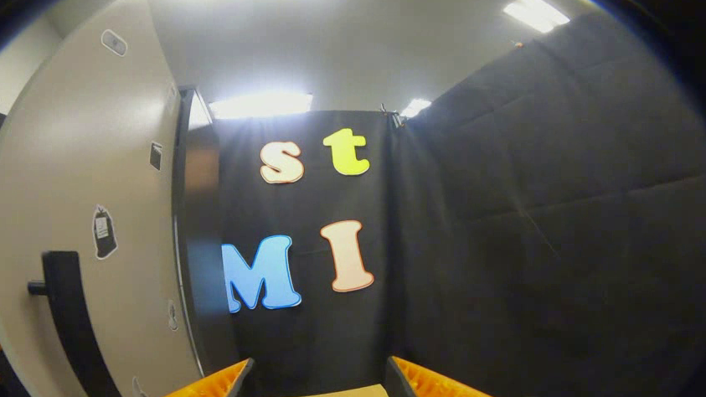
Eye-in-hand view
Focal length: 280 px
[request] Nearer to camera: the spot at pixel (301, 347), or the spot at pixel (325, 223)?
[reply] the spot at pixel (301, 347)
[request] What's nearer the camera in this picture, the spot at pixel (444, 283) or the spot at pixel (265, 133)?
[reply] the spot at pixel (444, 283)
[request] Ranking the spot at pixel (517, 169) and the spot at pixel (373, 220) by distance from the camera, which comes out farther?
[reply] the spot at pixel (373, 220)
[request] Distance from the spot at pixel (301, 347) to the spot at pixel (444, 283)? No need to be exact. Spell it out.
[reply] twenty-two inches
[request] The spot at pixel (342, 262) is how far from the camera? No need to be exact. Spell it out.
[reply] thirty-seven inches
